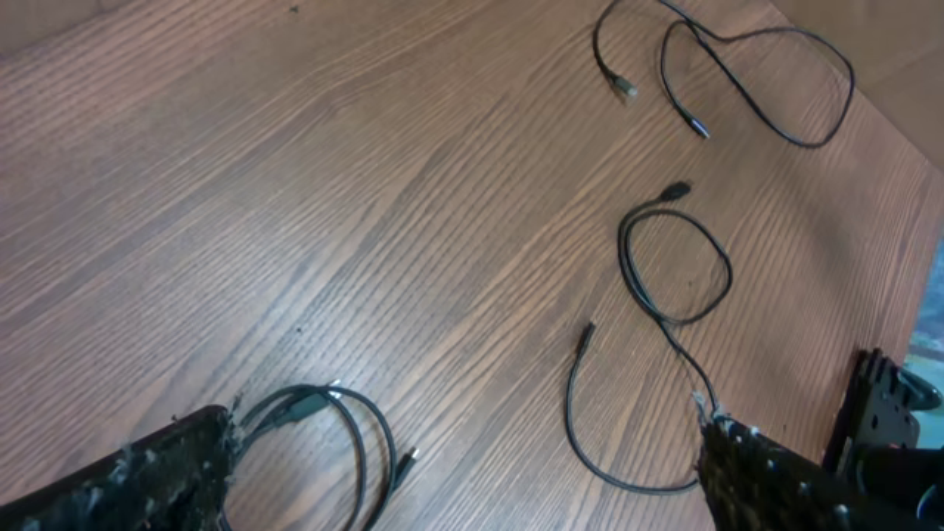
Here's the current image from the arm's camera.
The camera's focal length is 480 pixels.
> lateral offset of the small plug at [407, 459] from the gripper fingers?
Left 4.7 cm
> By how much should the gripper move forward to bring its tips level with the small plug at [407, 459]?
17.7 cm
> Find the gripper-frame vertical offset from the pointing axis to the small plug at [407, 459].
Down 20.4 cm
